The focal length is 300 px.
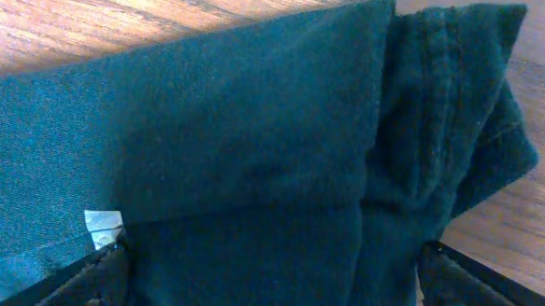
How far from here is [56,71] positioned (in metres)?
0.114

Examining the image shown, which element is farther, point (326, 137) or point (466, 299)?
point (326, 137)

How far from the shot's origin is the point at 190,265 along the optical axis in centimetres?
10.0

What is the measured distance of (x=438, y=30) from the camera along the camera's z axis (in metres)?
0.093

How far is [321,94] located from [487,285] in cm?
6.5

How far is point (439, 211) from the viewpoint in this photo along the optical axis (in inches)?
3.82

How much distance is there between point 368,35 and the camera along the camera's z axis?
9.6 cm

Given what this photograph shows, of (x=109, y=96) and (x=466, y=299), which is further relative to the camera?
(x=109, y=96)

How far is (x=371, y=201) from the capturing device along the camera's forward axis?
3.86 inches

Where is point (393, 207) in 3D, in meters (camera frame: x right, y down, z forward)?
(0.038, 0.017, 0.098)

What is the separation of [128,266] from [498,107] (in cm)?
12.7

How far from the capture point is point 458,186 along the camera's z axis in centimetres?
9.8

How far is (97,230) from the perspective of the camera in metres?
0.112

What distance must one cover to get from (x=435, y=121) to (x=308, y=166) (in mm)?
41

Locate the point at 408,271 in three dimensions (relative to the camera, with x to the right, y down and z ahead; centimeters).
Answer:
(4.4, 3.9, 9.9)

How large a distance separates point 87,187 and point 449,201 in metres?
0.128

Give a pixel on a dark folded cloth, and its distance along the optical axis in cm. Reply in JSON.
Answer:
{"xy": [245, 169], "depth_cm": 10.1}

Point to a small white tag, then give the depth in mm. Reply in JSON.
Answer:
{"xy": [104, 222], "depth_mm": 111}
